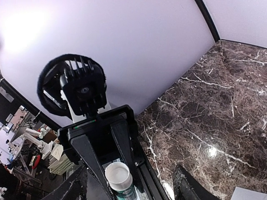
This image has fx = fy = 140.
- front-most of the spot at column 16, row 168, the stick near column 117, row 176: The stick near column 117, row 176.
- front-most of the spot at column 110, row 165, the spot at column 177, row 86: The spot at column 110, row 165.
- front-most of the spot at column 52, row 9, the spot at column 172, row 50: The spot at column 52, row 9.
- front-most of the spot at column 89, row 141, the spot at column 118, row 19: The spot at column 89, row 141.
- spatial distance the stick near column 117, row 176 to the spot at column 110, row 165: 1.2 cm.
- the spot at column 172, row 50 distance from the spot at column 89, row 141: 66.0 cm.
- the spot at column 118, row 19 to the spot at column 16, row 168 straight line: 344.9 cm.
